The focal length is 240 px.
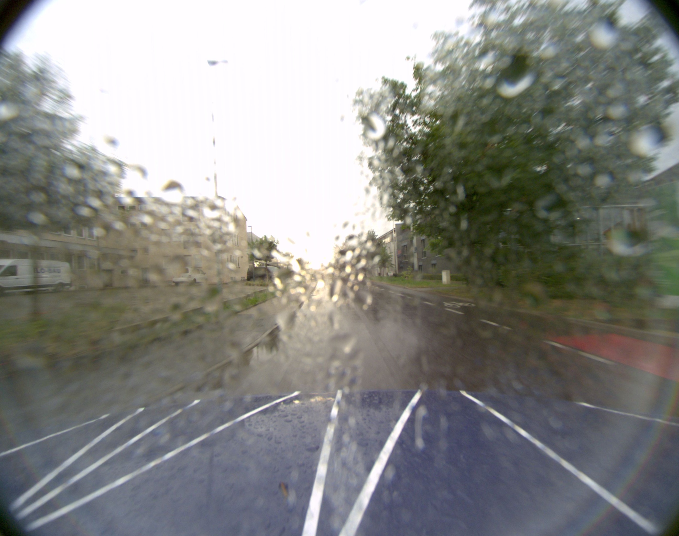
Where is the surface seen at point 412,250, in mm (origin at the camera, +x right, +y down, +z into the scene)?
(11164, -3195, 37049)

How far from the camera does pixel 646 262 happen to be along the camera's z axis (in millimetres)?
6901

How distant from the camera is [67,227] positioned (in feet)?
16.7

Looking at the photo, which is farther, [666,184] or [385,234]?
[385,234]

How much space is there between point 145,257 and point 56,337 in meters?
31.5

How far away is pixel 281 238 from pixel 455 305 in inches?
672

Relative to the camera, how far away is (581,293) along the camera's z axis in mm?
7359

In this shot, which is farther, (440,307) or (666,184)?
(440,307)

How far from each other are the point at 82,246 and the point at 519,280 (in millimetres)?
34593

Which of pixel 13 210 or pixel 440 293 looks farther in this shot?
pixel 440 293

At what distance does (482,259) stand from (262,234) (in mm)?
17598

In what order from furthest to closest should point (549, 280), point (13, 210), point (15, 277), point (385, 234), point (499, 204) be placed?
point (385, 234) > point (15, 277) > point (499, 204) > point (549, 280) > point (13, 210)

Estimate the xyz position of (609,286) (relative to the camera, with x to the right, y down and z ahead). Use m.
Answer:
(8.02, 0.47, 7.13)

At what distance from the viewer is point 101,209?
539cm

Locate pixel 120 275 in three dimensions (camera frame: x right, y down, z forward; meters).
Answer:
(-27.33, 0.65, 29.62)

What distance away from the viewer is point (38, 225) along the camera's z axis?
476 centimetres

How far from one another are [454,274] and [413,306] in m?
16.2

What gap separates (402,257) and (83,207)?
39527mm

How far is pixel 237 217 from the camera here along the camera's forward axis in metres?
37.9

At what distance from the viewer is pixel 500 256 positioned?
1149cm

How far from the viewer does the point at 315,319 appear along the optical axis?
28.5ft

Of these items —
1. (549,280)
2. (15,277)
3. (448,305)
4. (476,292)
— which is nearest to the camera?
(549,280)

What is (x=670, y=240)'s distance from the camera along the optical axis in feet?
17.5
